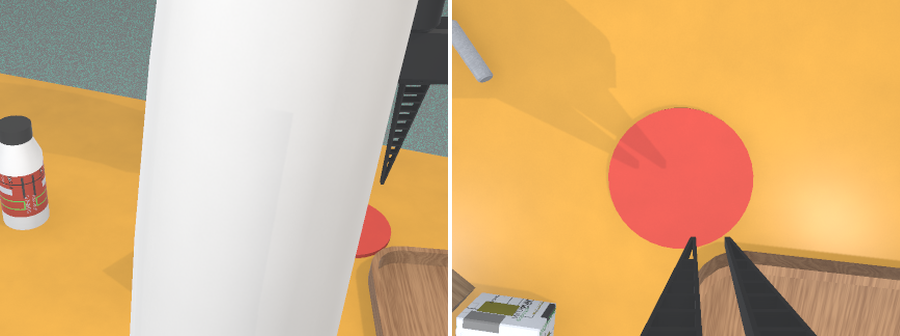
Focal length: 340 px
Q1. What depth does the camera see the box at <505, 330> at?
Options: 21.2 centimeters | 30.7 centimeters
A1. 21.2 centimeters

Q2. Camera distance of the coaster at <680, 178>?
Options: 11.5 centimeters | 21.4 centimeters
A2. 21.4 centimeters

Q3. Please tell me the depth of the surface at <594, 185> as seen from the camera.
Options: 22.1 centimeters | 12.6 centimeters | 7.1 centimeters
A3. 22.1 centimeters

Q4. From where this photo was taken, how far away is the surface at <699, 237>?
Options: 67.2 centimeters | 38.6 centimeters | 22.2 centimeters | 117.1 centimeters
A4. 22.2 centimeters

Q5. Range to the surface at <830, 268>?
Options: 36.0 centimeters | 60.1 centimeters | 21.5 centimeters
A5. 21.5 centimeters

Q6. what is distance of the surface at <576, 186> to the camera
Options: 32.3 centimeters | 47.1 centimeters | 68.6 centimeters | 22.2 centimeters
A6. 22.2 centimeters

